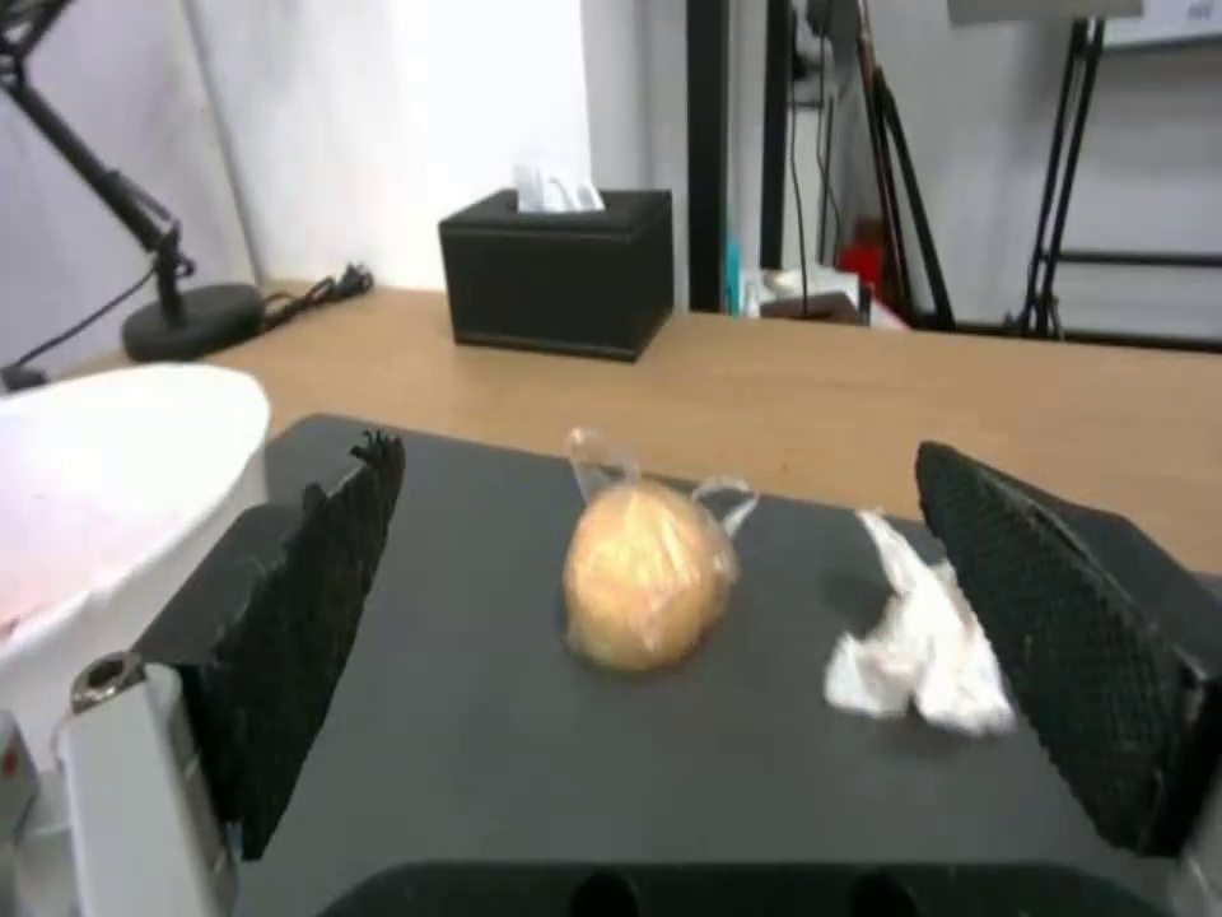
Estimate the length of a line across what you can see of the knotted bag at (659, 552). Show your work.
Actual span ≈ 8.5 cm
Edge pixels: (568, 548), (735, 557)
Apparent span = √((735 − 568)² + (557 − 548)²) = 167 px
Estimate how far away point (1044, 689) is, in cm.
9.0
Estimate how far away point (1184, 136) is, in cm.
213.2
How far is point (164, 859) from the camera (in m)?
0.056
